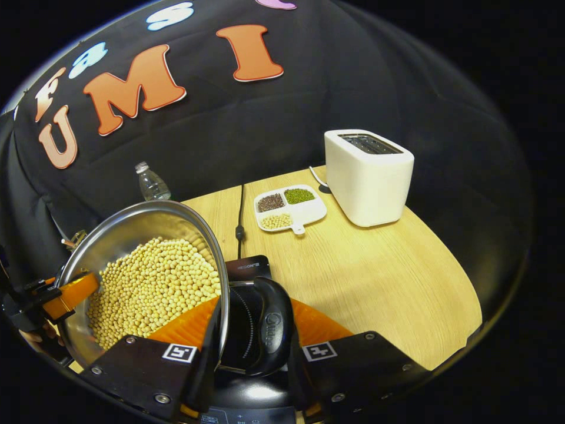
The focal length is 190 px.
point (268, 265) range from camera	0.262 meters.
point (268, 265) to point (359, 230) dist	0.197 meters.
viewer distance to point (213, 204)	0.534 meters.
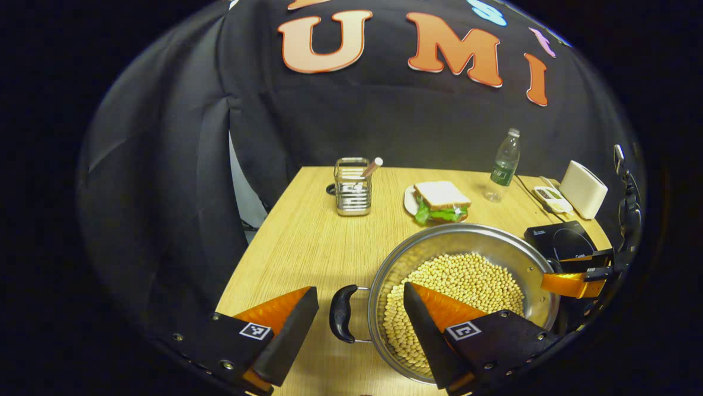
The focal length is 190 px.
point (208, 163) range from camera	0.484 meters.
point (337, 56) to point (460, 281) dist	0.689 meters.
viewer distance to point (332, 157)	0.683 meters.
